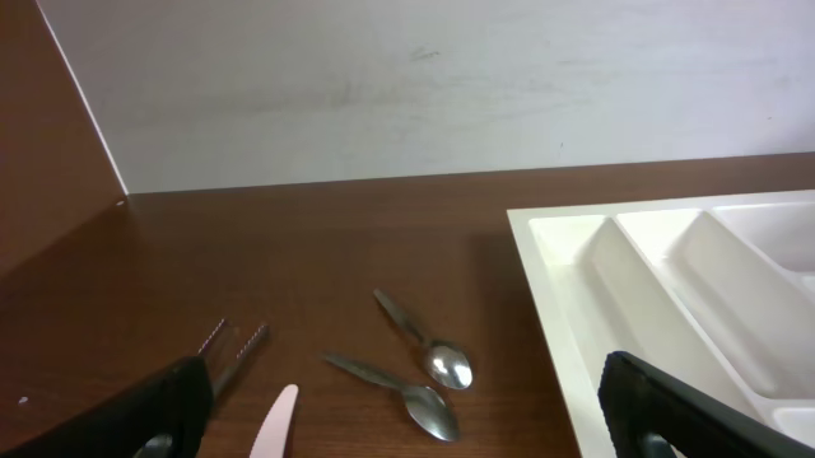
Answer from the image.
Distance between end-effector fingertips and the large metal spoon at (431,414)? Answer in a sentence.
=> Measured from the fingertips, the large metal spoon at (431,414) is 0.193 meters away.
